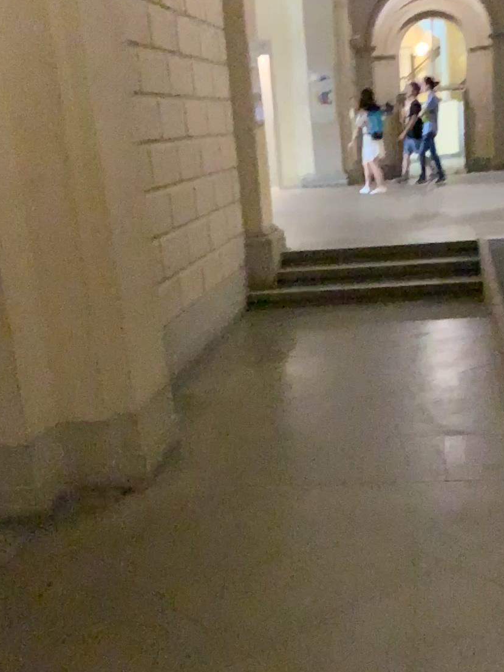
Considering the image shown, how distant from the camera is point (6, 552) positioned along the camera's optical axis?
147 inches

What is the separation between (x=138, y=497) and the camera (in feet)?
13.6

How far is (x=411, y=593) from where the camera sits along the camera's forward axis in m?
3.07

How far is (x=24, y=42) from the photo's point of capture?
3837mm

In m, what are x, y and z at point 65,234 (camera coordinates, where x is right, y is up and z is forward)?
(-0.77, 0.42, 4.06)

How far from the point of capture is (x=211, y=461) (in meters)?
4.50

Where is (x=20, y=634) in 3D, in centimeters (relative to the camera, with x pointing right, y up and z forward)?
(-74, -95, 307)

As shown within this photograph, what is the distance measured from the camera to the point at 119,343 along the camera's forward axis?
4232mm

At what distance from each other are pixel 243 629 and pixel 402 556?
68cm

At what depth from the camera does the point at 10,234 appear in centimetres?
383

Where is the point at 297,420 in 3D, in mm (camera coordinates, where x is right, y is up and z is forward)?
(236, -435, 4953)

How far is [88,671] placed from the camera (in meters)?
2.81

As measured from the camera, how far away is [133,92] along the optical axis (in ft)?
15.0
